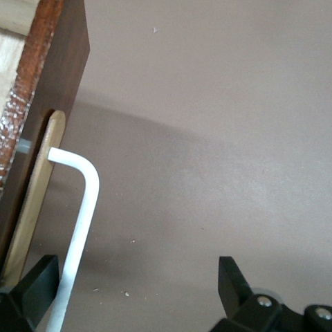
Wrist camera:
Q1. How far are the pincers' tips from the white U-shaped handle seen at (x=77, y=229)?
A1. around 5.0cm

